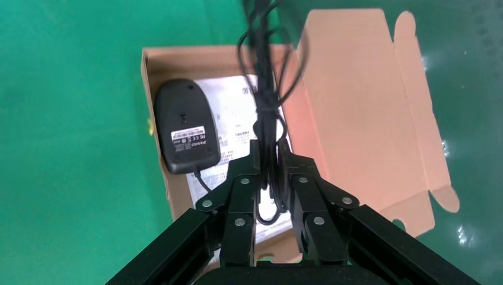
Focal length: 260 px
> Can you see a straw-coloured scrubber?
no
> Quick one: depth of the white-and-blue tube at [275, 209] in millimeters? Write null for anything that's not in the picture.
null
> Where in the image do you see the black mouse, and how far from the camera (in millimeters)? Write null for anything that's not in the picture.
[185, 126], 265 millimeters
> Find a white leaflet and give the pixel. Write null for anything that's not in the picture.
[238, 112]
